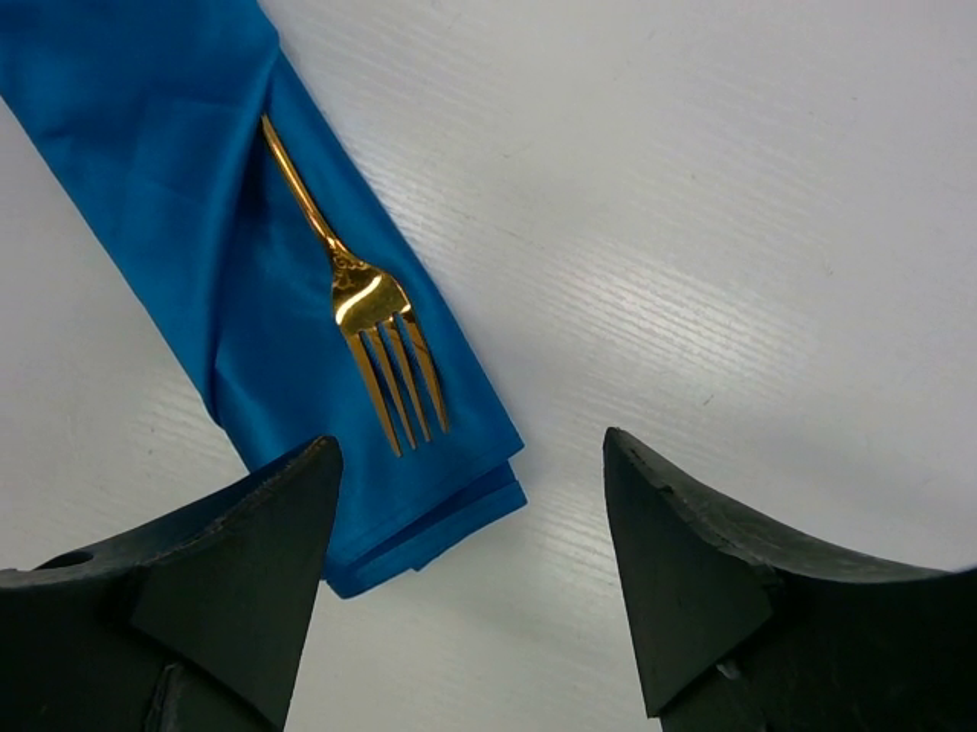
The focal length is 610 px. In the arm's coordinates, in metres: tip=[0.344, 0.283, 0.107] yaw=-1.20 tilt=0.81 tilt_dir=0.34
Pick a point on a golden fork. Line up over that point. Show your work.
Golden fork: pixel (371, 301)
Spot straight below the gripper: (470, 418)
Gap right in the picture ≈ -0.033 m
Gap up in the picture ≈ 0.040 m
Picture right, in the arm's axes = (cos(yaw), sin(yaw)) = (cos(-1.20), sin(-1.20)) = (0.362, -0.932)
Picture up, in the arm's axes = (-sin(yaw), cos(yaw)) = (0.932, 0.362)
Move = gap right · picture right + gap up · picture up = -0.033 · (0.362, -0.932) + 0.040 · (0.932, 0.362) = (0.025, 0.045) m
New position = tip + move = (0.344, 0.283) + (0.025, 0.045) = (0.369, 0.328) m
Length of the move = √(0.025² + 0.045²) = 0.051 m
Lined up already (within 0.02 m)? 0.051 ≥ 0.02, so no
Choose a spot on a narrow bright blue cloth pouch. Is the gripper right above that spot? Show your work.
Narrow bright blue cloth pouch: pixel (141, 99)
Spot straight below the gripper: (470, 418)
Gap right in the picture ≈ -0.103 m
Gap up in the picture ≈ 0.104 m
Picture right, in the arm's axes = (cos(yaw), sin(yaw)) = (cos(-1.20), sin(-1.20)) = (0.362, -0.932)
Picture up, in the arm's axes = (-sin(yaw), cos(yaw)) = (0.932, 0.362)
Move = gap right · picture right + gap up · picture up = -0.103 · (0.362, -0.932) + 0.104 · (0.932, 0.362) = (0.060, 0.134) m
New position = tip + move = (0.344, 0.283) + (0.060, 0.134) = (0.404, 0.417) m
Length of the move = √(0.060² + 0.134²) = 0.147 m
Lined up (within 0.02 m)? 0.147 ≥ 0.02, so no
